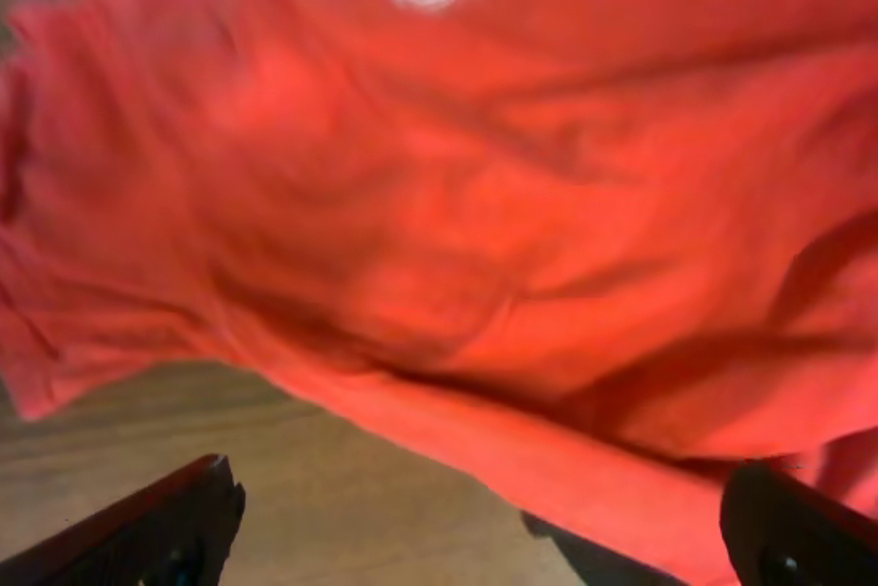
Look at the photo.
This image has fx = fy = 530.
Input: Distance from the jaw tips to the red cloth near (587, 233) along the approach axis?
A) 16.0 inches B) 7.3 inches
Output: B
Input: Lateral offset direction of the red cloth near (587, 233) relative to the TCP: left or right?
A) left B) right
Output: B
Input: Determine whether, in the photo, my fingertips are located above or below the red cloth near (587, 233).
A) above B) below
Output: B
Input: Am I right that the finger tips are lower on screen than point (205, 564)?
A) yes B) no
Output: B
